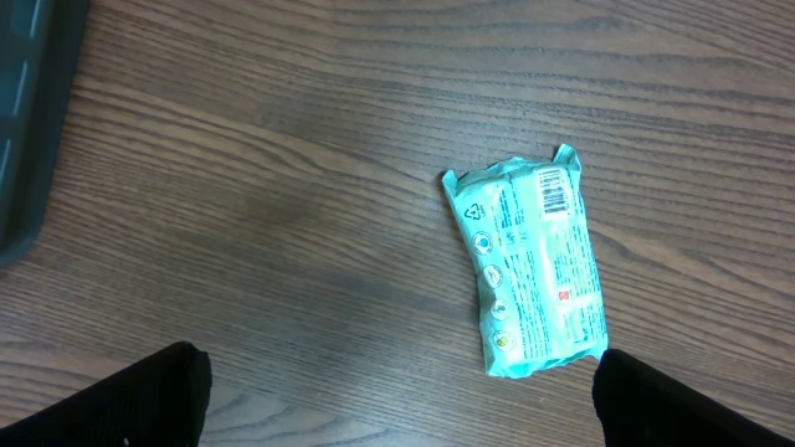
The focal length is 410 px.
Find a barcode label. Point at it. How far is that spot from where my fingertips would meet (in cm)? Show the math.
Where the fingertips would meet: pixel (394, 367), depth ≈ 9.5 cm
Barcode label: pixel (553, 179), depth ≈ 22.4 cm
Ahead = object depth - fingertip depth = 22.4 - 9.5 = 12.9 cm
Right of the fingertips ≈ 8.7 cm
Down from the fingertips ≈ -5.9 cm
Straight-line distance = √(ahead² + right² + down²) = √(12.9² + 8.7² + (-5.9)²) = 16.6 cm
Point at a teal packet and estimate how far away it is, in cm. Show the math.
Location: (517, 204)
Edges: (508, 160), (556, 365)
Size in the image = √((556 - 508)² + (365 - 160)²) = 211 px
True size ≈ 12.2 cm
Distance from the camera = focal length × true size / size in the image = 410 × 12.2 / 211 = 23.7 cm
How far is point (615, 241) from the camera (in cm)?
25.1
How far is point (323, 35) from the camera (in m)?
0.232
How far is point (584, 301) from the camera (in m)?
0.228
